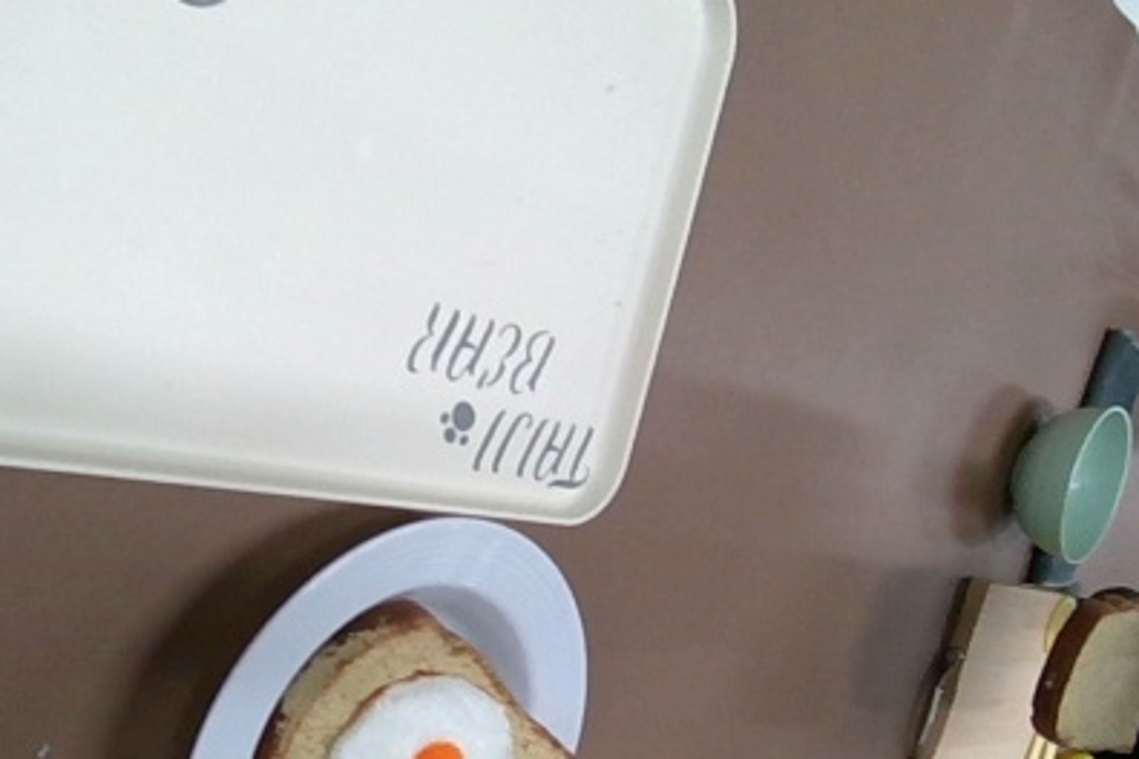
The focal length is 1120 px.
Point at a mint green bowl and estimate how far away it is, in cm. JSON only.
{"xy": [1074, 467], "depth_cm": 85.6}
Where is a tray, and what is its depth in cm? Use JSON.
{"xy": [248, 145], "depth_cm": 38.0}
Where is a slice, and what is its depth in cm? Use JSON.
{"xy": [395, 648], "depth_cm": 44.9}
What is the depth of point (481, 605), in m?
0.48
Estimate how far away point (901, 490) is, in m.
0.79
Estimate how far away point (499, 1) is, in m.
0.43
